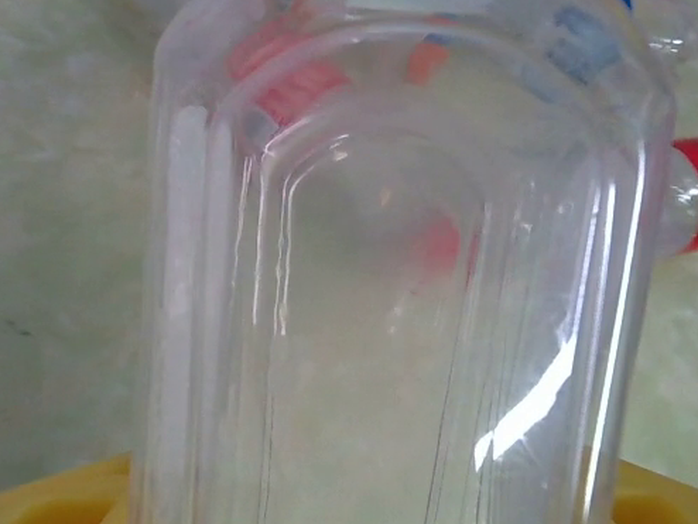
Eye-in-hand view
Give me the range from the camera to the spot at (x=50, y=239).
[A] 24.1 cm [B] 16.9 cm [C] 34.3 cm

[A] 24.1 cm

Give me the range from the camera to the spot at (x=61, y=305).
[A] 35.3 cm [B] 23.1 cm

[B] 23.1 cm

Give me the range from the camera to the spot at (x=649, y=328).
[A] 72.8 cm [B] 30.5 cm [C] 47.1 cm [D] 112.6 cm

[B] 30.5 cm

Give me the range from the camera to the spot at (x=643, y=434).
[A] 14.9 cm [B] 27.8 cm

[B] 27.8 cm

Give me the range from the camera to the spot at (x=112, y=246).
[A] 14.7 cm [B] 24.7 cm

[B] 24.7 cm

Give me the range from the camera to the spot at (x=137, y=305).
[A] 23.9 cm [B] 7.9 cm [C] 13.7 cm [D] 41.7 cm

[A] 23.9 cm

The spot at (x=137, y=305) is how far from the spot at (x=61, y=305)?
[A] 3.1 cm [B] 6.4 cm [C] 13.1 cm [D] 1.5 cm

[A] 3.1 cm

